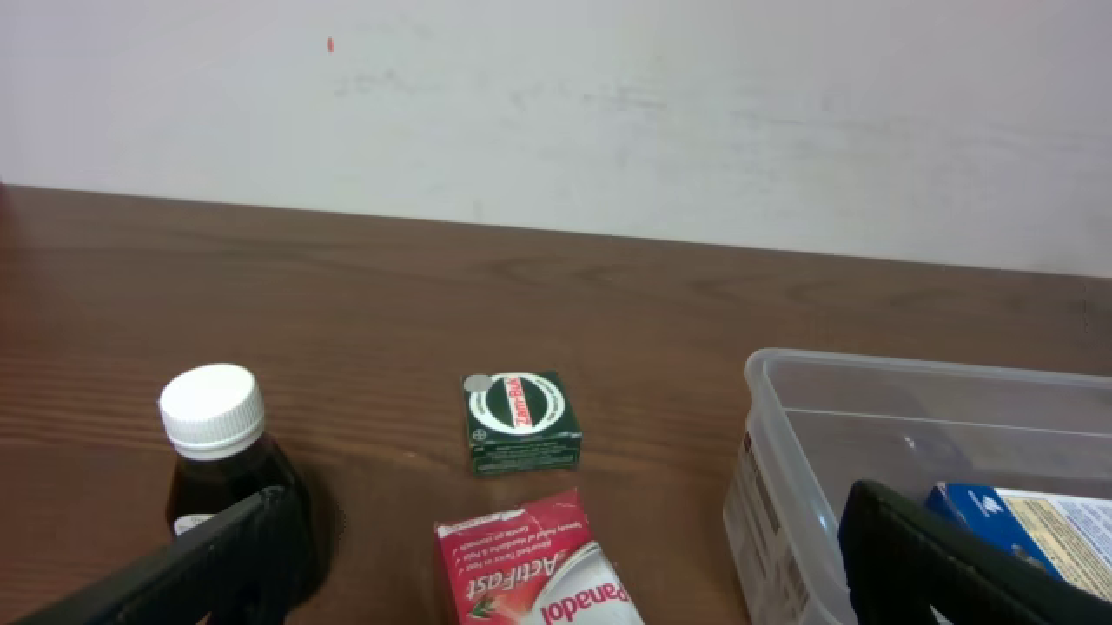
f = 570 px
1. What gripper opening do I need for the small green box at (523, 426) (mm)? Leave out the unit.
63
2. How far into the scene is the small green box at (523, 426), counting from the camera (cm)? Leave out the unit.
31.9
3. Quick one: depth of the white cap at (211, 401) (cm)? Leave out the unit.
19.1
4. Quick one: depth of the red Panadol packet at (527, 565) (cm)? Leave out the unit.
23.4
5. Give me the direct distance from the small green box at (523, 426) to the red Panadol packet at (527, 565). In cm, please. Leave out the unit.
9.5
